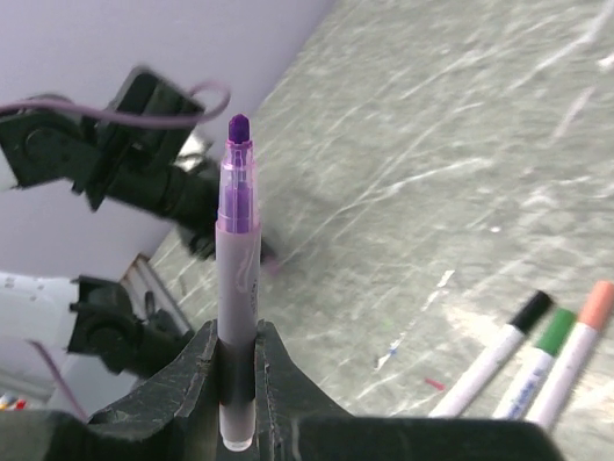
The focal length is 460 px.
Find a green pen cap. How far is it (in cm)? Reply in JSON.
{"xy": [551, 341], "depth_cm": 28.1}
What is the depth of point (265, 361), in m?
0.105
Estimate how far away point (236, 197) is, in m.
0.103
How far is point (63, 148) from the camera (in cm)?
37.0
